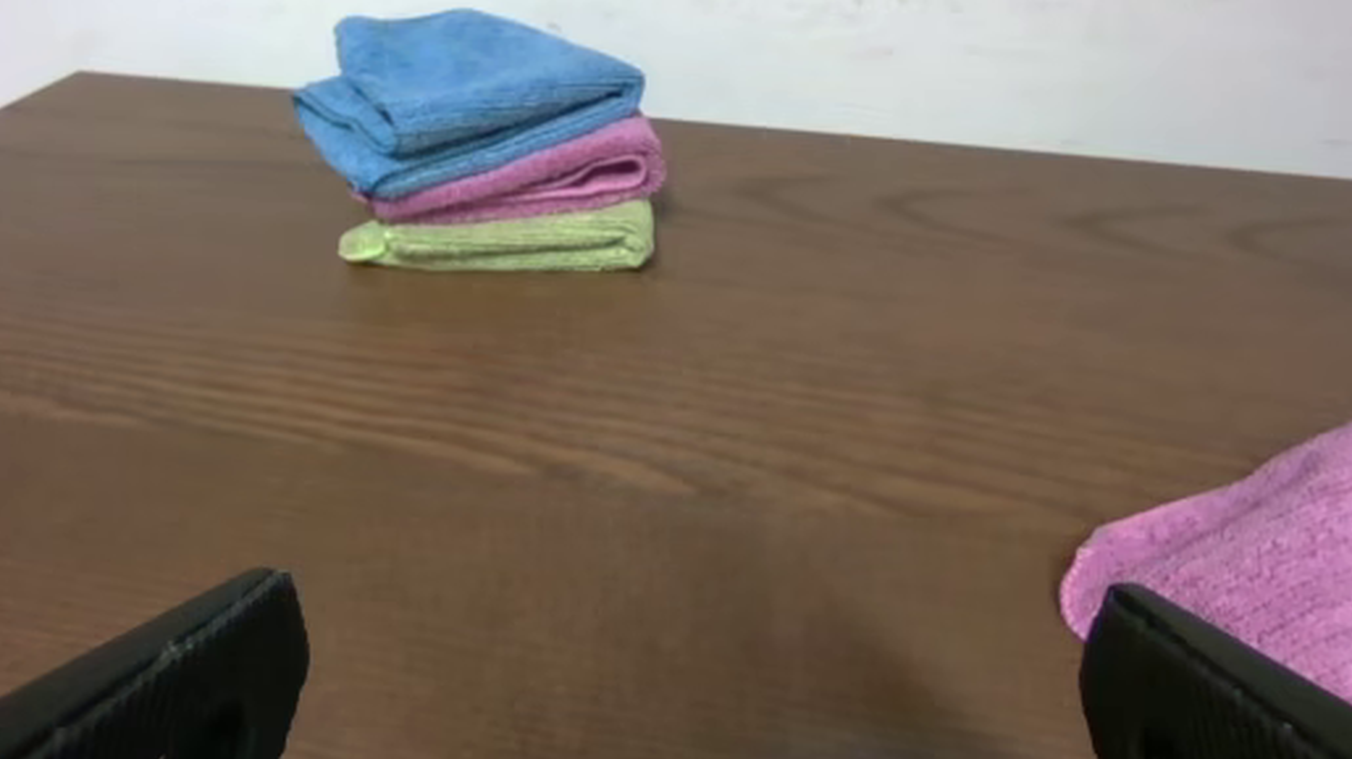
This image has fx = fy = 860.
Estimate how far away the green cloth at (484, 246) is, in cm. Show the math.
Actual size ≈ 15.4 cm
Opposite edges: (345, 258), (651, 233)
Size in the image = sqrt((651 - 345)^2 + (258 - 233)^2) = 307 px
Distance from the camera = focal length * actual size / size in the image = 860 * 15.4 / 307 = 43.1 cm
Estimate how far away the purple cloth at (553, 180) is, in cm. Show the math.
Actual size ≈ 13.3 cm
Opposite edges: (407, 223), (660, 150)
Size in the image = sqrt((660 - 407)^2 + (223 - 150)^2) = 263 px
Distance from the camera = focal length * actual size / size in the image = 860 * 13.3 / 263 = 43.5 cm
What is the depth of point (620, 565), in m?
0.290
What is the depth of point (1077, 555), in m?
0.297
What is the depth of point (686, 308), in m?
0.418
